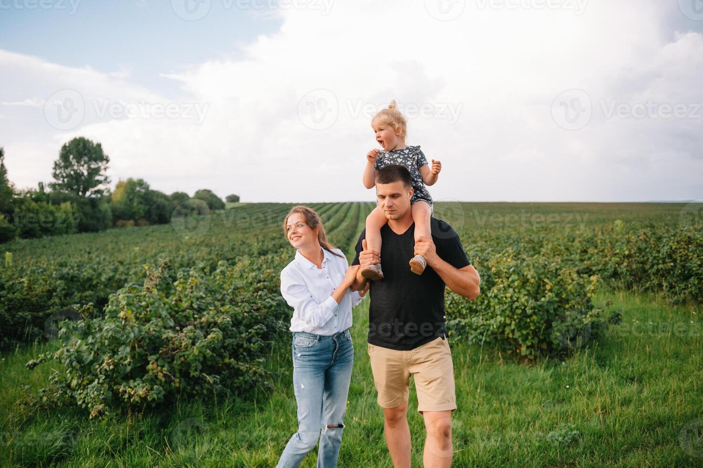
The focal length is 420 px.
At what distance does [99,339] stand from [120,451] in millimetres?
978

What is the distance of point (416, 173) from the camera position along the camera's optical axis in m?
3.49

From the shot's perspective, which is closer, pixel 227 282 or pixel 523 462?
pixel 523 462

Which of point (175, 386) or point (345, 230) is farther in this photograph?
point (345, 230)

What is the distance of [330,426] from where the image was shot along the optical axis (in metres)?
2.79

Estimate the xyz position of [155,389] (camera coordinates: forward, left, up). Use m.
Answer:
(3.63, 1.68, -1.33)

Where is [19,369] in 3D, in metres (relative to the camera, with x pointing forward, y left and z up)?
(5.36, 4.19, -1.72)

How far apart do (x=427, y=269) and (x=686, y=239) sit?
7.66 meters

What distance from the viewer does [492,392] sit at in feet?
15.3

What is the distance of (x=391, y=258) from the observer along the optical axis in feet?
9.34

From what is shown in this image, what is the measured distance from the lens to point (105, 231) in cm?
5306

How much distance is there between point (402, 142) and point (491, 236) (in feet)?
39.7

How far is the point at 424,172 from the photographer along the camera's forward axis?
3602 mm

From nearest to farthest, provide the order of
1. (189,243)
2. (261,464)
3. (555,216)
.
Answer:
(261,464) < (189,243) < (555,216)

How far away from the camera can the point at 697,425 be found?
12.1 ft

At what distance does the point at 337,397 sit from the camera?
2812mm

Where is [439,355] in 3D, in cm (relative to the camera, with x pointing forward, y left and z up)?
(271, -56, -77)

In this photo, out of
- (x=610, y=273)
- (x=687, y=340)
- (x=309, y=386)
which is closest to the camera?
(x=309, y=386)

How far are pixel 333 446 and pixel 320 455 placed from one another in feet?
0.35

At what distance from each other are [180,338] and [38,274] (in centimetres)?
556

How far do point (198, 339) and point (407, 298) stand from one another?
7.96ft

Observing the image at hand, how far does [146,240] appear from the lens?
35781 millimetres

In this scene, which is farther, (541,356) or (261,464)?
(541,356)
